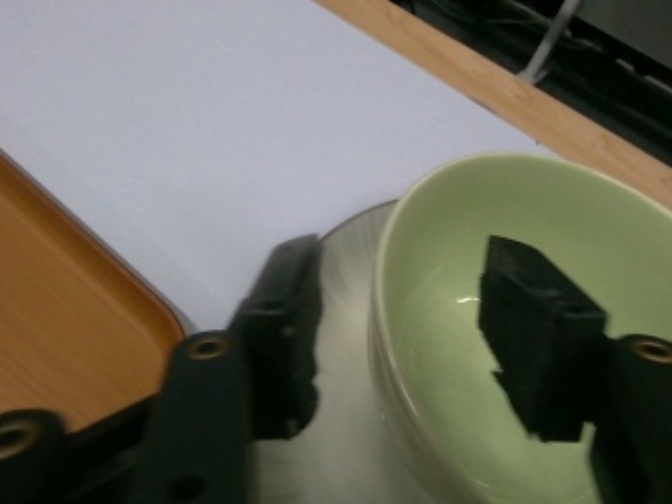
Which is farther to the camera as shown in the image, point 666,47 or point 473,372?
point 666,47

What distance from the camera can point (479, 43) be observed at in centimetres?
177.1

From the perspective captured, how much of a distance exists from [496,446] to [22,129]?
241mm

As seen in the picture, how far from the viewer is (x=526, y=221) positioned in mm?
171

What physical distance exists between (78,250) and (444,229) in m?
0.14

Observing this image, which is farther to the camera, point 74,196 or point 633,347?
point 74,196

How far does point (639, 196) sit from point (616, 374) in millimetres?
114

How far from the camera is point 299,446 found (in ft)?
0.47

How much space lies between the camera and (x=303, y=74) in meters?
0.28

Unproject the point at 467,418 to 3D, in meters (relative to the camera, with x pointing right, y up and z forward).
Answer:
(0.048, -0.061, 0.164)

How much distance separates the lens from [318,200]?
221mm

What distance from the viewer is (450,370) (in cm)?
17.3

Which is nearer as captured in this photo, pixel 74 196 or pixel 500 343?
pixel 500 343

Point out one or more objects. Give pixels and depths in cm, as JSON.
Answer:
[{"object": "plate", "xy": [343, 347], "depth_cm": 16.6}]

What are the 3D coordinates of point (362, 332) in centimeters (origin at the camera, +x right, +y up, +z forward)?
(1.0, -3.0, 17.2)

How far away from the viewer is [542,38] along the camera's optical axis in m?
1.83

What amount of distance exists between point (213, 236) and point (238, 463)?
157 millimetres

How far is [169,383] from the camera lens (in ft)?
0.20
